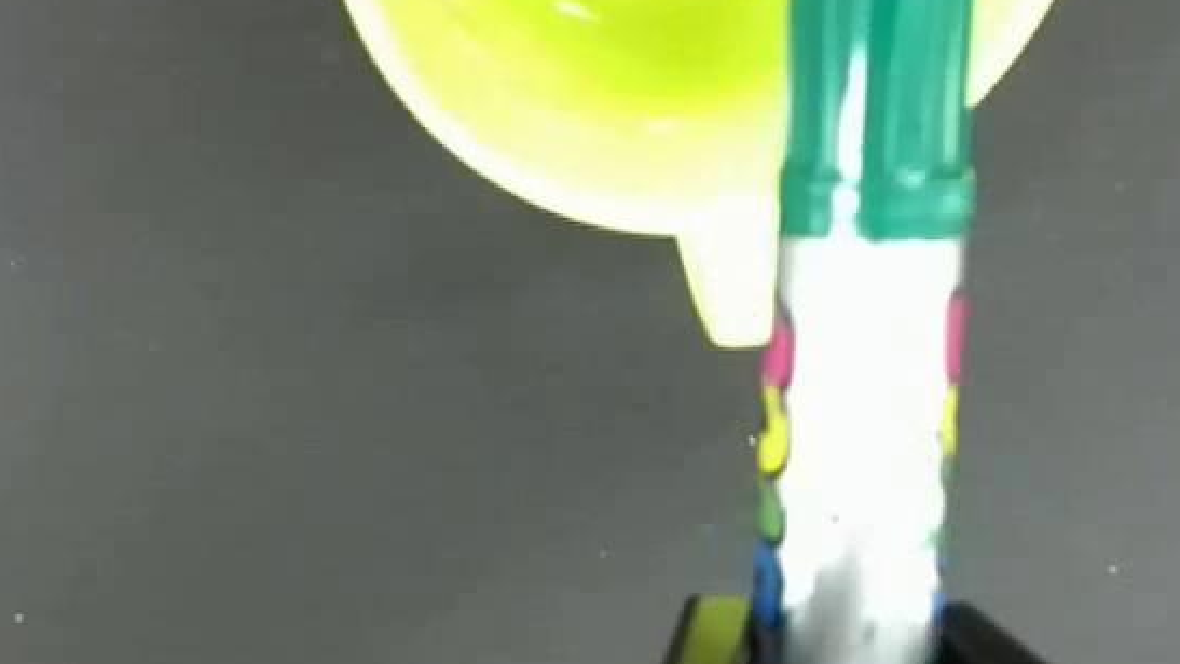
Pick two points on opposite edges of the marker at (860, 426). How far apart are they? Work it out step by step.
Real size ≈ 1.8 cm
Endpoints: (764, 419), (953, 433)
Size in the image = sqrt((953 - 764)^2 + (433 - 419)^2) = 190 px
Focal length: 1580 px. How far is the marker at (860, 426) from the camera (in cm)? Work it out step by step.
Depth = focal length * real size / size in the image = 1580 * 1.8 / 190 = 15.0 cm
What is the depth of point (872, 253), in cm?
14.6
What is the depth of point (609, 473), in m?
0.333
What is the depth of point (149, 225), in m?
0.292
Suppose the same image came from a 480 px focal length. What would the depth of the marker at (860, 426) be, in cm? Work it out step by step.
Depth = focal length * real size / size in the image = 480 * 1.8 / 190 = 4.5 cm
